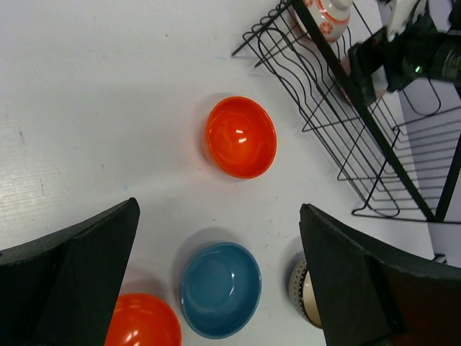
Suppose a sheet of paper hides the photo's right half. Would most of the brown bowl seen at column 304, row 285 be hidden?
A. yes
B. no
A
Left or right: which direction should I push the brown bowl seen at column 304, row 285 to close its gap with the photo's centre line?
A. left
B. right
A
